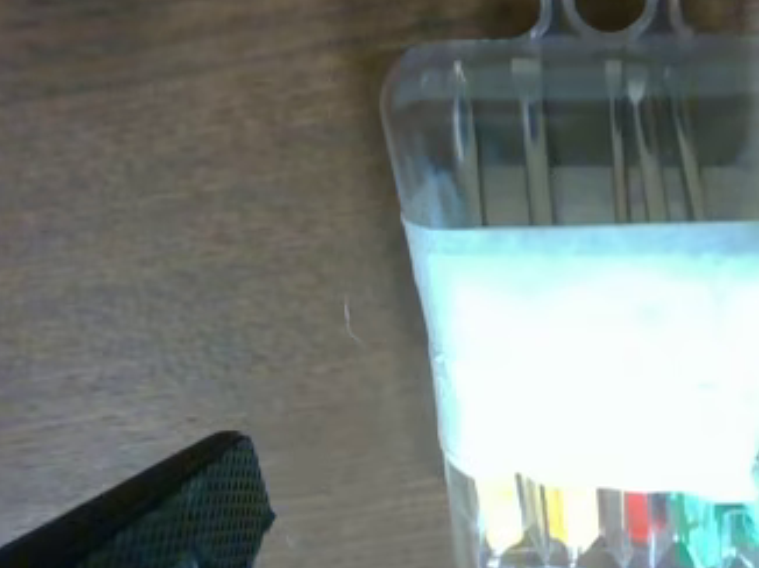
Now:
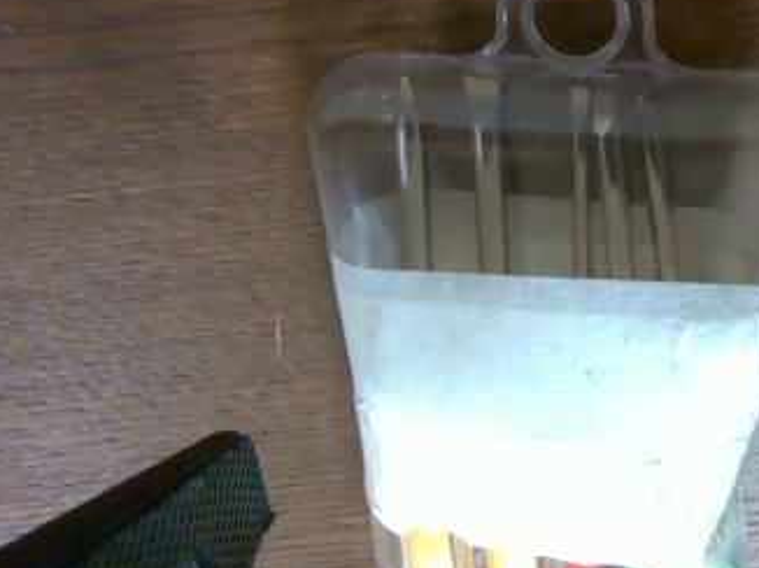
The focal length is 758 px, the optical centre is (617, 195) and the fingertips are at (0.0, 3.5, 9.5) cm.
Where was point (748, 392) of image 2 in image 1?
out of view
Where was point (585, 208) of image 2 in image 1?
[623, 173]
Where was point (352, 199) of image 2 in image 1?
[425, 168]
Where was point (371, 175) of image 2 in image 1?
[438, 149]
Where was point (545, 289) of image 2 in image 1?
[600, 237]
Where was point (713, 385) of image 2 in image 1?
[752, 311]
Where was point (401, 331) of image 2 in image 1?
[474, 284]
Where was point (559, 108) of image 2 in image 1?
[596, 79]
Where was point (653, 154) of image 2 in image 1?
[681, 117]
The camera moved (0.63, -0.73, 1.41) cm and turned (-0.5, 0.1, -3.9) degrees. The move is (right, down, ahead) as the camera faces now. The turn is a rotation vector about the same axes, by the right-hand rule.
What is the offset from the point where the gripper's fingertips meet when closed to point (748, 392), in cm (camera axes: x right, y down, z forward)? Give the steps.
Same point in image 1: out of view, so can't triangulate
Depth ≈ 10.3 cm
Right of the camera = (x − centre x) × depth ÷ focal length = (748 − 617) × 10.3 ÷ 758 = 1.8 cm
Down from the camera = (y − centre y) × depth ÷ focal length = (392 − 195) × 10.3 ÷ 758 = 2.7 cm
From the fingertips = (right, down, depth) − fingertips = (1.8, 2.7, 10.3) − (0.0, 3.5, 9.5) = (1.8, -0.8, 0.8) cm
Would the fingertips close on that exact spot? maybe
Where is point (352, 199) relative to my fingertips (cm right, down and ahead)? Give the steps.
Same point in image 1: (425, 168)
Lens distortion: small
Corrected for the turn = (425, 168) rotated by (0.5, -0.1, 3.9) degrees = (426, 148)
Shift in x = 426 − 352 = 74 px
Pixels from centre = 426 − 617 = -191 px
Depth = (focal length × move right − pixels from centre × move ahead) ÷ shift = (758 × 0.63 − (-191) × 1.41) ÷ 74 = (477.54 − (-269.31)) ÷ 74 = 746.85 ÷ 74 = 10.1 cm
Right of the camera = (x − centre x) × depth ÷ focal length = (352 − 617) × 10.1 ÷ 758 = -3.5 cm
Down from the camera = (y − centre y) × depth ÷ focal length = (199 − 195) × 10.1 ÷ 758 = 0.1 cm
From the fingertips = (right, down, depth) − fingertips = (-3.5, 0.1, 10.1) − (0.0, 3.5, 9.5) = (-3.5, -3.4, 0.6) cm
Would the fingertips close on that exact spot? no
